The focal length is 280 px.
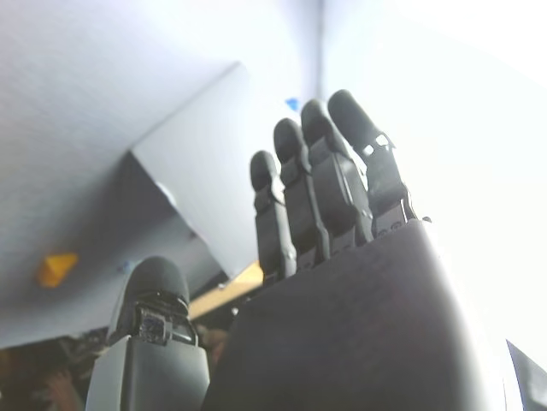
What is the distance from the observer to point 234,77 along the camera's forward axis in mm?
280

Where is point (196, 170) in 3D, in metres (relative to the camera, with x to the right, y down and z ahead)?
(-0.089, -0.044, 0.260)

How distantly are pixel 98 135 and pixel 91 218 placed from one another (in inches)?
4.64

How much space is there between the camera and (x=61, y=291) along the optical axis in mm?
381

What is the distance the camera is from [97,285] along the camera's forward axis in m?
0.433

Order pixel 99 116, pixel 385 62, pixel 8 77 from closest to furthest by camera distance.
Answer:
pixel 8 77
pixel 99 116
pixel 385 62

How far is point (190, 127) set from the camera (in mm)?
272

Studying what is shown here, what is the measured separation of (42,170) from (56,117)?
0.175 ft

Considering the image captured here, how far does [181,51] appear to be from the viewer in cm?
23.4

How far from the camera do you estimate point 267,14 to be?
10.47 inches

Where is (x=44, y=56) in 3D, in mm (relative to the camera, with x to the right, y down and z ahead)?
(-154, -101, 170)

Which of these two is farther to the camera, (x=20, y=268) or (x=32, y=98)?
(x=20, y=268)

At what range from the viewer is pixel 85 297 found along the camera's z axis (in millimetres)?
439

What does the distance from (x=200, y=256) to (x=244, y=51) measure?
1.583ft

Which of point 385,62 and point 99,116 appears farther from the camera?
point 385,62

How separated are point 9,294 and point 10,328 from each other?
90mm

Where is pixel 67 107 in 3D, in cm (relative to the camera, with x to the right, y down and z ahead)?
(-16.5, -8.2, 20.3)

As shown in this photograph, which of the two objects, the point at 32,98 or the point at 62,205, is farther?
the point at 62,205

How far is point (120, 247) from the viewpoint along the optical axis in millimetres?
398

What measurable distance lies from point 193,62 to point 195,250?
42.6 centimetres

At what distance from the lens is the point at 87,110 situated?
217mm

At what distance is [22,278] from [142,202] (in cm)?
15.1

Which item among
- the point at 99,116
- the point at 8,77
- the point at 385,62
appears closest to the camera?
the point at 8,77
